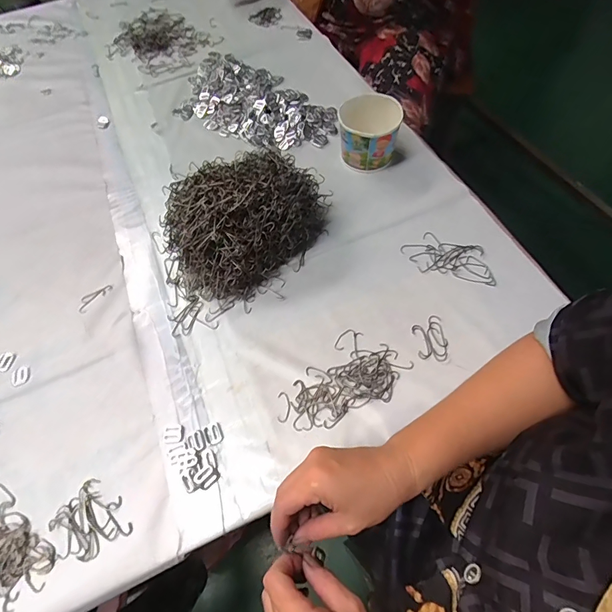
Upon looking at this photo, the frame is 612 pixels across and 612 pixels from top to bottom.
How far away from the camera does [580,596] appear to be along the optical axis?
0.203m

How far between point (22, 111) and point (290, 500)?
2.701 ft

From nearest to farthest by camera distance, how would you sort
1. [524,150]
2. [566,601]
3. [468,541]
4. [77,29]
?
[566,601]
[468,541]
[77,29]
[524,150]

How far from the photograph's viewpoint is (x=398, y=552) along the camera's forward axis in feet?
1.297

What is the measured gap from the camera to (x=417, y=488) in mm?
307

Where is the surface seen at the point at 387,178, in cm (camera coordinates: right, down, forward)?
(12.4, -19.5, 58.0)

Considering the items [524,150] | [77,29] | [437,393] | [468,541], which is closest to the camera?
[468,541]

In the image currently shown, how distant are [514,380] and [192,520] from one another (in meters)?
0.331

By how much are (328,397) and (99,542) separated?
0.265 m

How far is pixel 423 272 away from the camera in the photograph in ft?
1.624

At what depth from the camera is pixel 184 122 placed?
0.663m

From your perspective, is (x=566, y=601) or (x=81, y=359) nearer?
(x=566, y=601)

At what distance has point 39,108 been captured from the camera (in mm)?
694

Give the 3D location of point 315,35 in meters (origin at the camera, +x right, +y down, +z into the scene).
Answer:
(0.019, -0.535, 0.749)

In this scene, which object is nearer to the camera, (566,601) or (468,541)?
(566,601)

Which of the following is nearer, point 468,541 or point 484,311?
point 468,541

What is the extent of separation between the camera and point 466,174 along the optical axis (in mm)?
1381

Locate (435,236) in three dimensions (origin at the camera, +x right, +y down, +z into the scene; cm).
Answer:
(17.8, -9.6, 52.1)

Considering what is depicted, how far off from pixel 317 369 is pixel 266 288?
0.128m

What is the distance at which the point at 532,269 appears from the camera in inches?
18.86

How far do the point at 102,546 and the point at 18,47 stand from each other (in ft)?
3.159

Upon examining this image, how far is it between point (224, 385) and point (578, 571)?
339 millimetres

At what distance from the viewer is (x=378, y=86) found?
858 millimetres
